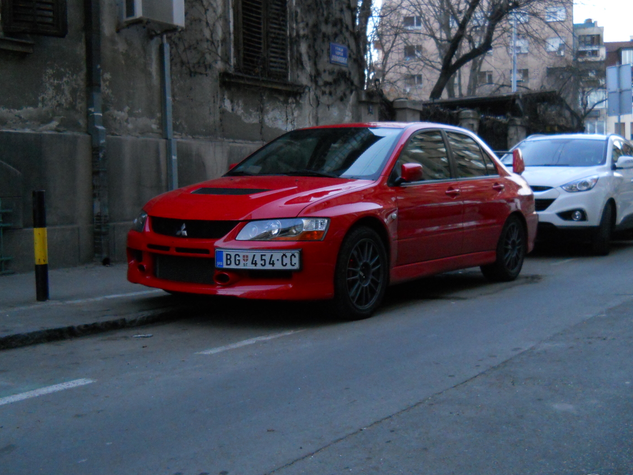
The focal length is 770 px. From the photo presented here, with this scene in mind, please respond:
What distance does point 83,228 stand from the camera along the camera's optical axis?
930cm

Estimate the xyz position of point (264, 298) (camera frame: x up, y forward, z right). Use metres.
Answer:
(-0.46, 5.78, -0.39)

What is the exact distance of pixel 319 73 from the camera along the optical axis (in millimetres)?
13896

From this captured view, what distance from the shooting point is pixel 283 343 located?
18.2ft

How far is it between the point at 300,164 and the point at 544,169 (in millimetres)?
5441

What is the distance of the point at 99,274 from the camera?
871cm

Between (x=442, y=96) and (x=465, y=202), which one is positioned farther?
(x=442, y=96)

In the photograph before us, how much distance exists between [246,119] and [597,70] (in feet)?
127

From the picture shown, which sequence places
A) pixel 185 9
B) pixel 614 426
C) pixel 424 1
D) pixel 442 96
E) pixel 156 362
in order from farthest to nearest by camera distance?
pixel 442 96, pixel 424 1, pixel 185 9, pixel 156 362, pixel 614 426

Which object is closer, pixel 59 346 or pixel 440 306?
pixel 59 346

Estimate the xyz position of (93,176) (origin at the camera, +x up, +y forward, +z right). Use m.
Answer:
(0.74, 9.39, -2.73)

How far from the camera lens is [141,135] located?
10.2 m

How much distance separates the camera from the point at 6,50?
837 centimetres

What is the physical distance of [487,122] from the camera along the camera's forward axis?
22.4 meters

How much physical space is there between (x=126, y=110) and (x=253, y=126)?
2755 millimetres

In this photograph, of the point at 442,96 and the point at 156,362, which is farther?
the point at 442,96

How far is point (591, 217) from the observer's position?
10.5 meters

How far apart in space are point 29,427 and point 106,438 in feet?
1.50

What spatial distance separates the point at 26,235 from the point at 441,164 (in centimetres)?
461

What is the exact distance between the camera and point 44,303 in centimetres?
677

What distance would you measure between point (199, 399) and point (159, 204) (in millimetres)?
2631

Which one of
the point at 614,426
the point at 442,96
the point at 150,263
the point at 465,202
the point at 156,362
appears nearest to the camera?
the point at 614,426

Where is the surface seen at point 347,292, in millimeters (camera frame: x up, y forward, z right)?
(-435, 6148, 247)
